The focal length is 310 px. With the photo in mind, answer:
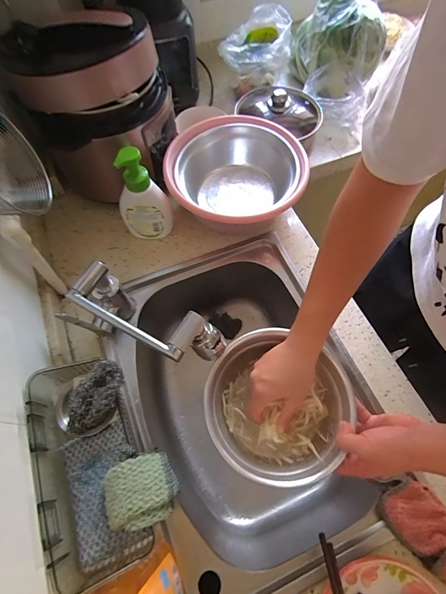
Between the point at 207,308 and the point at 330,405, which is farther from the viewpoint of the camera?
the point at 207,308

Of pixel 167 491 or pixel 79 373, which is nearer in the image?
pixel 167 491

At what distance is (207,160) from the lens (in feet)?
2.330

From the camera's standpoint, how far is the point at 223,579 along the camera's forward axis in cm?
43.8

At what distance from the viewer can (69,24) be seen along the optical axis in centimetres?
49.7

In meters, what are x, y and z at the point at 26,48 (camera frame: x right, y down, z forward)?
(-0.323, -0.409, 0.512)

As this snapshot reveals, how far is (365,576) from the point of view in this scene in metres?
0.419

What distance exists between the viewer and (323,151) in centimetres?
80.2

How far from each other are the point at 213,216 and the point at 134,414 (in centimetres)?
37.3

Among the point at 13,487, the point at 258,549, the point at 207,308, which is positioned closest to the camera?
the point at 13,487

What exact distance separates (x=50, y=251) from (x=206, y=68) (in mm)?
697

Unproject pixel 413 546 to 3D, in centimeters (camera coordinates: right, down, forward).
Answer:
(26.4, 34.5, 43.1)

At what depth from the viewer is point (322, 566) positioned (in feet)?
1.421

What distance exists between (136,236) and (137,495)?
48.7 centimetres

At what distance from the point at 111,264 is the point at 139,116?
286mm

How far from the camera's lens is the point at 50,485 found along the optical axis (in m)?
0.377

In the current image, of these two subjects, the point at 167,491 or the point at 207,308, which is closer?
the point at 167,491

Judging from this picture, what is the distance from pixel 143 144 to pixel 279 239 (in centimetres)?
32.9

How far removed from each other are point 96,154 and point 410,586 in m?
0.802

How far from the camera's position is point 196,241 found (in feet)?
2.218

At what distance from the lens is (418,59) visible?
274 millimetres

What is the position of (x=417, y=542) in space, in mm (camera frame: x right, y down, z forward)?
(269, 340, 431)

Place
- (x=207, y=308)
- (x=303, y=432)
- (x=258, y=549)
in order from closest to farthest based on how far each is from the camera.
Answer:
(x=303, y=432) → (x=258, y=549) → (x=207, y=308)
